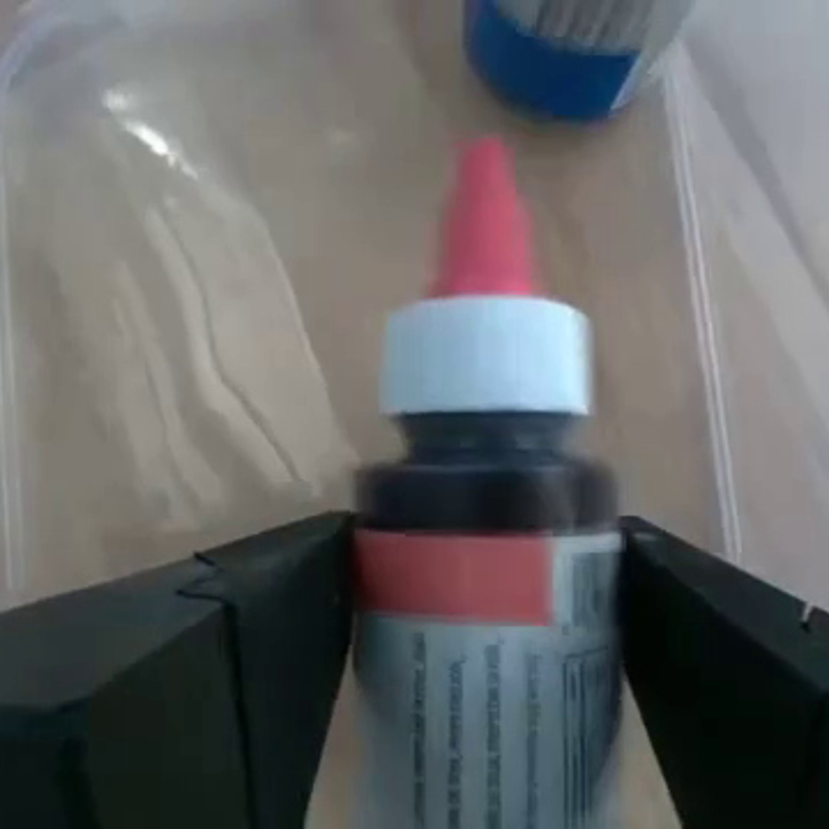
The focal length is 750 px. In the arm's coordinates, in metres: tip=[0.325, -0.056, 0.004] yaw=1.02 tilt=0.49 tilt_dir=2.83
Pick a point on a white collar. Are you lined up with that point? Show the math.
White collar: pixel (487, 360)
Spot straight below the gripper: (494, 543)
Error right in the picture ≈ 0.000 m
Error up in the picture ≈ 0.023 m
Picture right, in the arm's axes = (cos(yaw), sin(yaw)) = (cos(1.02), sin(1.02)) = (0.523, 0.852)
Picture up, in the arm's axes = (-sin(yaw), cos(yaw)) = (-0.852, 0.523)
Move = error right × picture right + error up × picture up = 0.000 × (0.523, 0.852) + 0.023 × (-0.852, 0.523) = (-0.020, 0.012) m
New position = tip + move = (0.325, -0.056) + (-0.020, 0.012) = (0.305, -0.044) m
Length of the move = √((-0.020)² + 0.012²) = 0.023 m
Lined up (within 0.02 m)? 0.023 ≥ 0.02, so no
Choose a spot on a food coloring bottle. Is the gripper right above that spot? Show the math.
Food coloring bottle: pixel (487, 493)
Spot straight below the gripper: (494, 543)
Error right in the picture ≈ 0.000 m
Error up in the picture ≈ 0.007 m
Picture right, in the arm's axes = (cos(yaw), sin(yaw)) = (cos(1.02), sin(1.02)) = (0.523, 0.852)
Picture up, in the arm's axes = (-sin(yaw), cos(yaw)) = (-0.852, 0.523)
Move = error right × picture right + error up × picture up = 0.000 × (0.523, 0.852) + 0.007 × (-0.852, 0.523) = (-0.006, 0.004) m
New position = tip + move = (0.325, -0.056) + (-0.006, 0.004) = (0.319, -0.052) m
Length of the move = √((-0.006)² + 0.004²) = 0.007 m
Lined up (within 0.02 m)? 0.007 < 0.02, so yes
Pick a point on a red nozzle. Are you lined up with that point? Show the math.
Red nozzle: pixel (480, 219)
Spot straight below the gripper: (494, 543)
Error right in the picture ≈ -0.001 m
Error up in the picture ≈ 0.042 m
Picture right, in the arm's axes = (cos(yaw), sin(yaw)) = (cos(1.02), sin(1.02)) = (0.523, 0.852)
Picture up, in the arm's axes = (-sin(yaw), cos(yaw)) = (-0.852, 0.523)
Move = error right × picture right + error up × picture up = -0.001 × (0.523, 0.852) + 0.042 × (-0.852, 0.523) = (-0.036, 0.021) m
New position = tip + move = (0.325, -0.056) + (-0.036, 0.021) = (0.289, -0.035) m
Length of the move = √((-0.036)² + 0.021²) = 0.042 m
Lined up (within 0.02 m)? 0.042 ≥ 0.02, so no
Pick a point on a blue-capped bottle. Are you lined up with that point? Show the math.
Blue-capped bottle: pixel (567, 49)
Spot straight below the gripper: (494, 543)
Error right in the picture ≈ 0.012 m
Error up in the picture ≈ 0.073 m
Picture right, in the arm's axes = (cos(yaw), sin(yaw)) = (cos(1.02), sin(1.02)) = (0.523, 0.852)
Picture up, in the arm's axes = (-sin(yaw), cos(yaw)) = (-0.852, 0.523)
Move = error right × picture right + error up × picture up = 0.012 × (0.523, 0.852) + 0.073 × (-0.852, 0.523) = (-0.056, 0.048) m
New position = tip + move = (0.325, -0.056) + (-0.056, 0.048) = (0.269, -0.008) m
Length of the move = √((-0.056)² + 0.048²) = 0.074 m
Lined up (within 0.02 m)? 0.074 ≥ 0.02, so no
